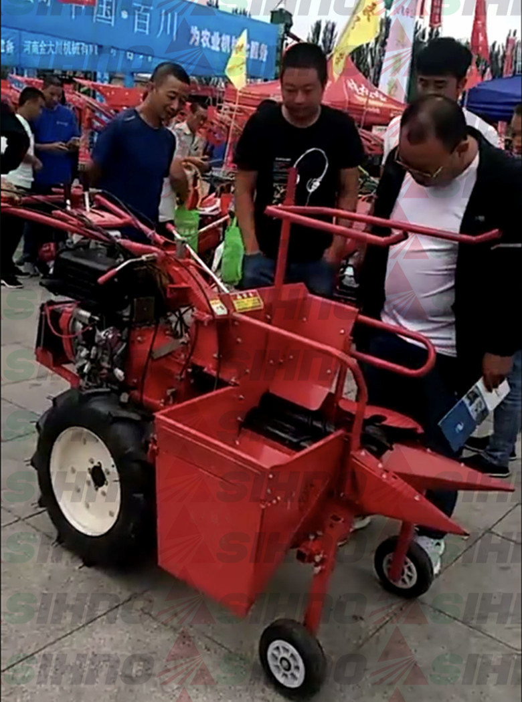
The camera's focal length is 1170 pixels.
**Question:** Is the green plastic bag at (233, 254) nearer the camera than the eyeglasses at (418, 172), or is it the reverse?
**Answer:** The eyeglasses is nearer the lens.

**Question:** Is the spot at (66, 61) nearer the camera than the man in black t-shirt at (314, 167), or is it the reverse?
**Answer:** The spot at (66, 61) is nearer the lens.

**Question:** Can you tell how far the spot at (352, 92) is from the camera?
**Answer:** Estimated at 3.6 meters.

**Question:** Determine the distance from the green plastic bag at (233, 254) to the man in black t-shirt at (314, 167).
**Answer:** About 0.5 meters, straight-line.

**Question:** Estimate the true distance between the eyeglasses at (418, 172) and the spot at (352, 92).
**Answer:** approx 0.3 meters

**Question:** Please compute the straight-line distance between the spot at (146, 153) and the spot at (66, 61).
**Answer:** I'd say 0.6 meters.

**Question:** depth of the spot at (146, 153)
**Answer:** 3.4 meters from the camera.

